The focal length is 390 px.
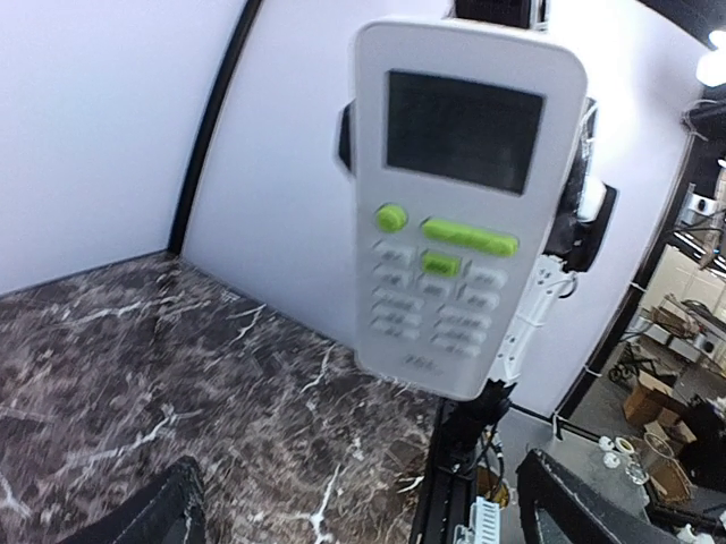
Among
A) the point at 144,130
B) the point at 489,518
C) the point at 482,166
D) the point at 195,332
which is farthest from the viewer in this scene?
the point at 144,130

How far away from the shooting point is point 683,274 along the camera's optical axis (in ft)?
8.244

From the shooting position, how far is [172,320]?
63.3 cm

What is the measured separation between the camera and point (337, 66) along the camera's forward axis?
0.751m

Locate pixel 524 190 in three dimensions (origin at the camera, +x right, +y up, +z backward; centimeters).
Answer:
(4.1, 2.0, -8.6)

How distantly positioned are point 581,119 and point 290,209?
0.808 meters

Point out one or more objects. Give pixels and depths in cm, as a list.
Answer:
- remote (459, 204): 9.6 cm

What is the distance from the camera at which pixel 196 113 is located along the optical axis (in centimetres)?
81.2

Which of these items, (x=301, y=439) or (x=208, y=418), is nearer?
(x=208, y=418)

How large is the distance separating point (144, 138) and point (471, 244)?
0.801 meters

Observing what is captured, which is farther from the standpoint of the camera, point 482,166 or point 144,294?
point 144,294

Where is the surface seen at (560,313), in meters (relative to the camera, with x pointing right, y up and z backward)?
(0.428, -0.082, -0.723)

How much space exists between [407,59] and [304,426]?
527 millimetres

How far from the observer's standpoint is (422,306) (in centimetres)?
12.2

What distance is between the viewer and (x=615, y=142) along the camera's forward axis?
2.030ft

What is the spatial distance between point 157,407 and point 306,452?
20.7 cm

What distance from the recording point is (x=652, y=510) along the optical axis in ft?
1.687

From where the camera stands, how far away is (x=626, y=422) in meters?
2.767
